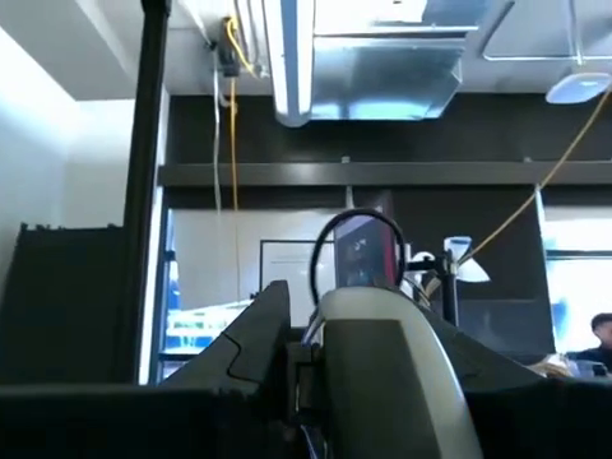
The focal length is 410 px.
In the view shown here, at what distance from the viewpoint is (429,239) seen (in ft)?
10.595

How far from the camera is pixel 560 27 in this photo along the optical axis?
2.747 metres

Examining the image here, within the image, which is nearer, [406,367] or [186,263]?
[406,367]

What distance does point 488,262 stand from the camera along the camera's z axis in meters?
3.208

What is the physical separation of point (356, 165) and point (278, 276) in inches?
42.97

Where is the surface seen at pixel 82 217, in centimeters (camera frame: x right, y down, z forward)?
(-172.8, -9.5, 311.3)

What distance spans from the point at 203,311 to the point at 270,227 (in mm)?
875

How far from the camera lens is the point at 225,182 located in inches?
133.99

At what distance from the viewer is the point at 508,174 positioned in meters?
3.275

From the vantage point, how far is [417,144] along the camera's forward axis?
3.392m

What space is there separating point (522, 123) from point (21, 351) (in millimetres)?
4002

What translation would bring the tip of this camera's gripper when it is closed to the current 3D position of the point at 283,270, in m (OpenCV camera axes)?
(-0.183, 0.303, 3.100)

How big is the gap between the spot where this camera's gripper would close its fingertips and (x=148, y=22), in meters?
0.759

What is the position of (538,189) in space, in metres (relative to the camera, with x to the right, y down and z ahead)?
(1.815, -0.315, 3.251)

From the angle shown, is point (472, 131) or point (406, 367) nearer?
point (406, 367)

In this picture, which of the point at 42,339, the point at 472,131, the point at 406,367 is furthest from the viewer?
the point at 472,131

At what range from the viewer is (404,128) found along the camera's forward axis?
3430 millimetres

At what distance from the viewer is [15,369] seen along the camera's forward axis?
2.494 meters

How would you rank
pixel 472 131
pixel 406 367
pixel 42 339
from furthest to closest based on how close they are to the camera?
pixel 472 131 > pixel 42 339 > pixel 406 367

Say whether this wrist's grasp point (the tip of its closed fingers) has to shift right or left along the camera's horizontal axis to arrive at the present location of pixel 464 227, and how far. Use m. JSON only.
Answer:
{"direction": "right", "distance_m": 1.225}

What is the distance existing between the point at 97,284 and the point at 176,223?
928 millimetres

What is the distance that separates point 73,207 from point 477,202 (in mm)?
3164

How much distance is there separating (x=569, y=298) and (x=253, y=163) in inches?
104.80

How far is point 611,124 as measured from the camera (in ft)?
10.973

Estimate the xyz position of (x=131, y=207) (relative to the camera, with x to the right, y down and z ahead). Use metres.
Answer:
(-0.286, -0.037, 0.665)

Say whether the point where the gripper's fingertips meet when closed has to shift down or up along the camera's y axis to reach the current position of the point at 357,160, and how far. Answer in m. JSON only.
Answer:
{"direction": "up", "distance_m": 0.590}
